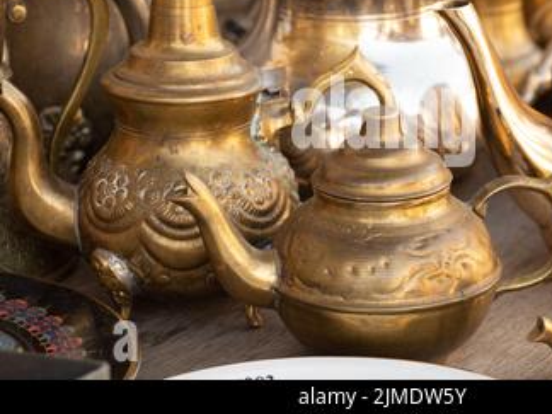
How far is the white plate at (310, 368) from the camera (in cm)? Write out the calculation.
Edges: (167, 378), (492, 378)
Actual span ~ 17.4 cm
Span in pixels = 492 - 167 = 325 px
Focal length ~ 2210 px
Depth = focal length * actual span / span in pixels = 2210 * 17.4 / 325 = 118.3 cm
